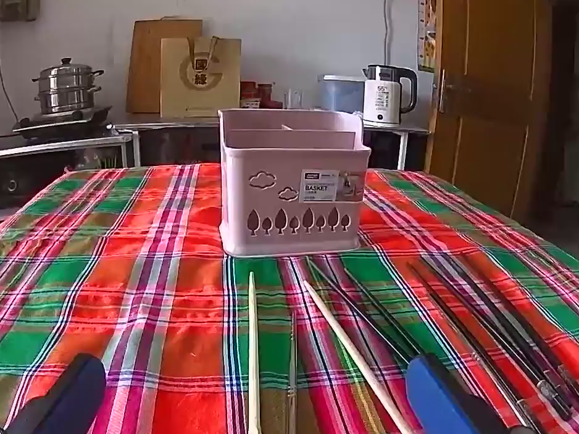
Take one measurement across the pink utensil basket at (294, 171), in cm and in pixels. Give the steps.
Physical size: about 14.4 cm
Opposite edges: (222, 183), (363, 181)
Size in the image = sqrt((363 - 222)^2 + (183 - 181)^2) = 141 px
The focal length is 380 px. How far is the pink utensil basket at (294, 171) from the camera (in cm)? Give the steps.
Depth = focal length * physical size / size in the image = 380 * 14.4 / 141 = 38.8 cm
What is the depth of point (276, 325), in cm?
28.2
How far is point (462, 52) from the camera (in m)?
1.236
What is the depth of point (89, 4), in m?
1.362
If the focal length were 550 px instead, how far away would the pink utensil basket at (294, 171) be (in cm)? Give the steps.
Depth = focal length * physical size / size in the image = 550 * 14.4 / 141 = 56.2 cm
